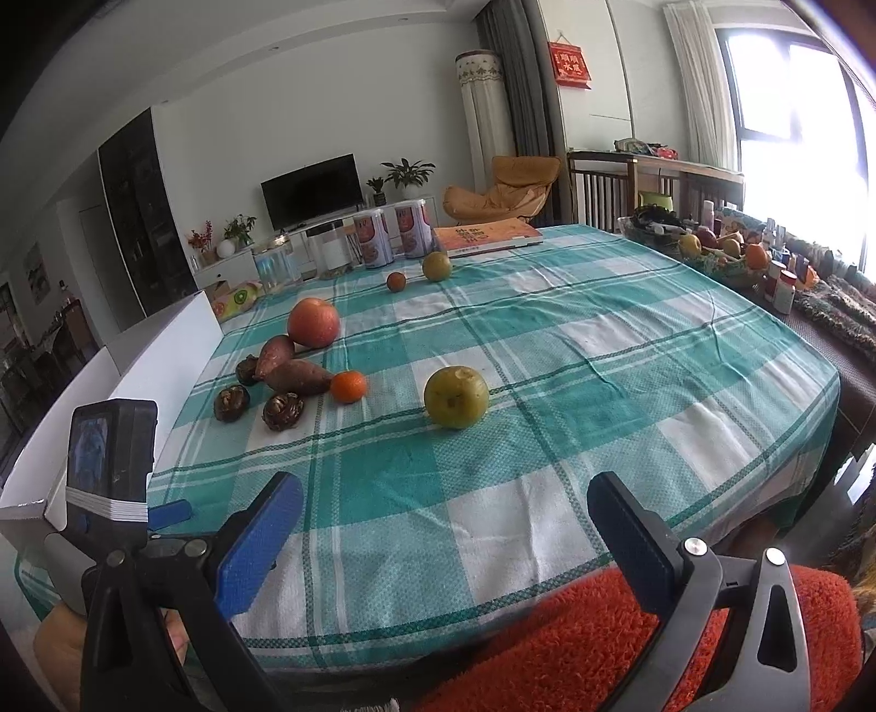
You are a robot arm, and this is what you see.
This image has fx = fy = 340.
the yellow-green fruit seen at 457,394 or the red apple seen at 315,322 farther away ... the red apple
